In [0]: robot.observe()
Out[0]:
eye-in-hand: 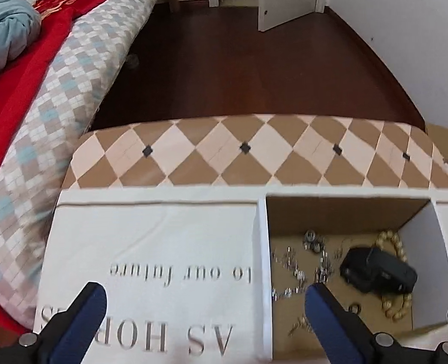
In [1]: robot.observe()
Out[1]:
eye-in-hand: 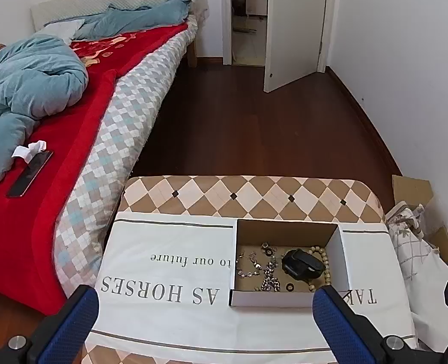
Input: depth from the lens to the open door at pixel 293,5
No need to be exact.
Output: 149 centimetres
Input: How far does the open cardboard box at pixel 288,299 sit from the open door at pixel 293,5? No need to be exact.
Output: 185 centimetres
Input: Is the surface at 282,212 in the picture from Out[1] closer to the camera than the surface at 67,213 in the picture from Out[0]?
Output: no
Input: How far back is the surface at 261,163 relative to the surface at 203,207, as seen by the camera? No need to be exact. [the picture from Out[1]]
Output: 77 centimetres
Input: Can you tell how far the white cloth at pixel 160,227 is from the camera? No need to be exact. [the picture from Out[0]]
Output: 26 centimetres
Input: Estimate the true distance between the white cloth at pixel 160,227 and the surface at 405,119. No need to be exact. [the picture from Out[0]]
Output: 131 centimetres
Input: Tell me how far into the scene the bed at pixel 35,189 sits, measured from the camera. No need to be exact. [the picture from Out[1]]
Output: 48 centimetres
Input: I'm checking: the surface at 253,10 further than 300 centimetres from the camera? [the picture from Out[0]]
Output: no
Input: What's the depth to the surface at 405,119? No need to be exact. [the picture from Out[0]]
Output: 105 centimetres
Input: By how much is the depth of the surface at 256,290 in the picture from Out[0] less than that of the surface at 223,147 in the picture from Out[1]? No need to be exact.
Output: 115 centimetres
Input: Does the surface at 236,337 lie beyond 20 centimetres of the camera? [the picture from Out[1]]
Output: yes
